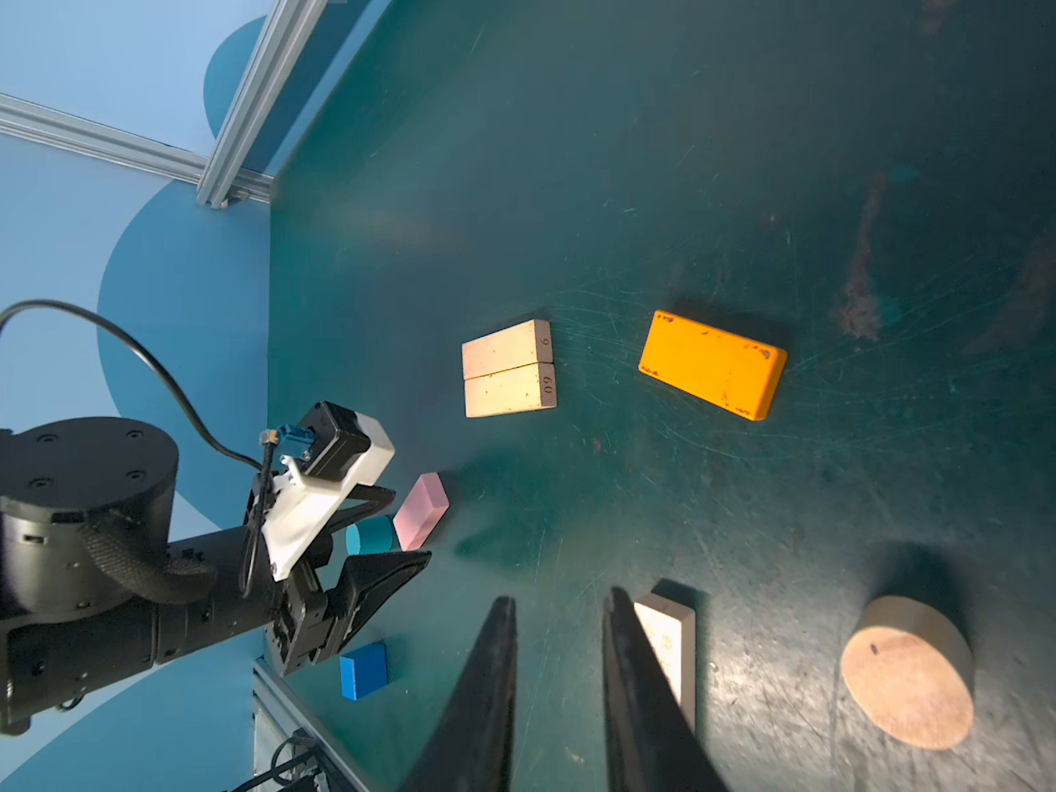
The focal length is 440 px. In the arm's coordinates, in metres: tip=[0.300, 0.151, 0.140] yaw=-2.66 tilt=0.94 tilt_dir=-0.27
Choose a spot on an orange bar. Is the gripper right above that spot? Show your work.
Orange bar: at (722, 367)
Spot straight below the gripper: (759, 519)
Gap right in the picture ~ -0.007 m
Gap up in the picture ~ 0.059 m
Picture right, in the arm's axes = (cos(yaw), sin(yaw)) = (cos(-2.66), sin(-2.66)) = (-0.886, -0.463)
Picture up, in the arm's axes = (-sin(yaw), cos(yaw)) = (0.463, -0.886)
Move = gap right * picture right + gap up * picture up = -0.007 * (-0.886, -0.463) + 0.059 * (0.463, -0.886) = (0.034, -0.049) m
New position = tip + move = (0.300, 0.151) + (0.034, -0.049) = (0.334, 0.102) m
Distance to move = sqrt(0.034**2 + (-0.049)**2) = 0.060 m
Lined up (within 0.02 m)? 0.060 >= 0.02, so no
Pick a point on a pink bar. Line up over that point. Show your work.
Pink bar: at (422, 509)
Spot straight below the gripper: (759, 519)
Gap right in the picture ~ -0.245 m
Gap up in the picture ~ -0.026 m, after correcting for the viewing angle (in raw pixels, the point is above the landing spot)
Picture right, in the arm's axes = (cos(yaw), sin(yaw)) = (cos(-2.66), sin(-2.66)) = (-0.886, -0.463)
Picture up, in the arm's axes = (-sin(yaw), cos(yaw)) = (0.463, -0.886)
Move = gap right * picture right + gap up * picture up = -0.245 * (-0.886, -0.463) + (-0.026) * (0.463, -0.886) = (0.205, 0.136) m
New position = tip + move = (0.300, 0.151) + (0.205, 0.136) = (0.505, 0.287) m
Distance to move = sqrt(0.205**2 + 0.136**2) = 0.246 m
Lined up to begin with (within 0.02 m)? 0.246 >= 0.02, so no
